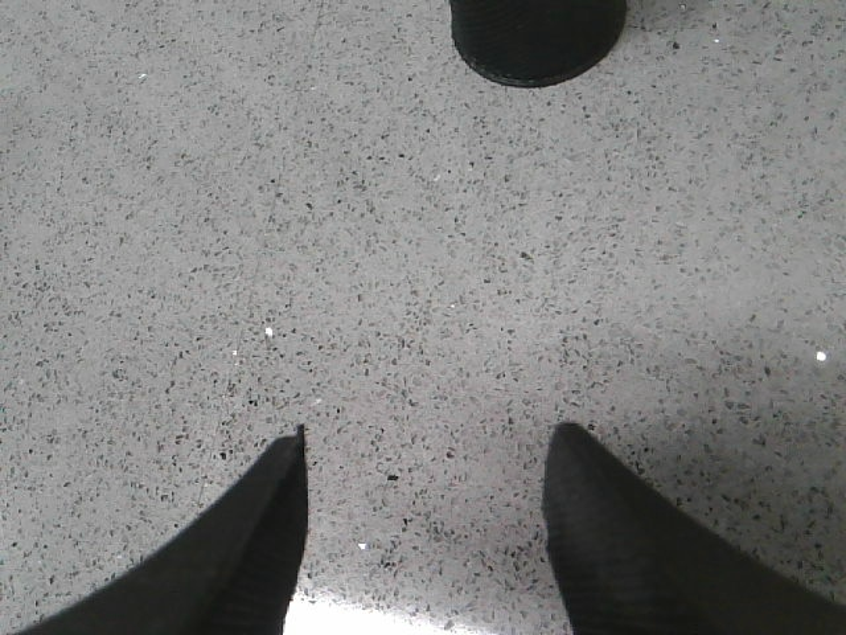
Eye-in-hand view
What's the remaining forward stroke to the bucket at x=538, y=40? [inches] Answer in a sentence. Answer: Along the tool axis, the bucket sits beyond the tool tip by 8.1in.
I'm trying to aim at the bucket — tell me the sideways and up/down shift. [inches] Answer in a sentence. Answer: The in-plane displacement between the gripper axis and the bucket amounts to 2.0in right and 3.1in up.
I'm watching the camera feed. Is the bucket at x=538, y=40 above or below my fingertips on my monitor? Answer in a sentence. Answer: The bucket at x=538, y=40 appears above the fingertips in the photo.
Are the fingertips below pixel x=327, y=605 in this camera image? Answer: No.
